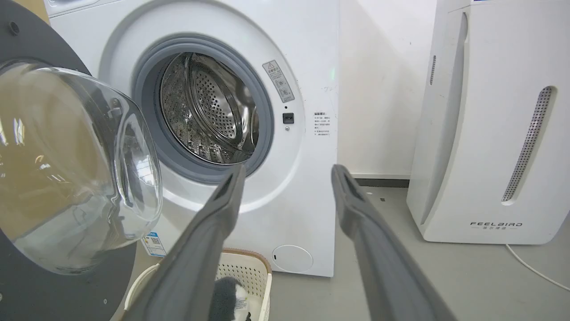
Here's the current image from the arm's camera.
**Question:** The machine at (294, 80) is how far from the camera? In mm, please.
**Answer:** 408 mm

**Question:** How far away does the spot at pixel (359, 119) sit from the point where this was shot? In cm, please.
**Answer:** 90.8 cm

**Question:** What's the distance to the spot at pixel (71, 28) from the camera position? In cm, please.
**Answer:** 43.4 cm

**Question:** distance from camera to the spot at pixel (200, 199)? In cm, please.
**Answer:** 58.1 cm

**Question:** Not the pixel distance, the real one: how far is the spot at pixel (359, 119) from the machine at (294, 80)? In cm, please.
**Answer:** 57.9 cm

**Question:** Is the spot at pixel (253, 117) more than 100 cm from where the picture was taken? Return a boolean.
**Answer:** false

